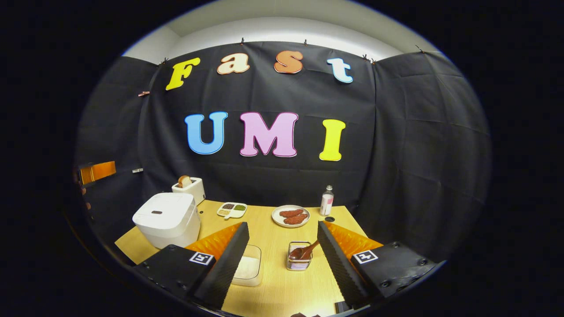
Comparing the spot at pixel 273,178 with the yellow table at pixel 268,246, the object at greater depth is the spot at pixel 273,178.
Measured from the camera, the spot at pixel 220,112 is thirty-one inches away.
The range from the camera to the spot at pixel 272,144 is thirty-three inches.
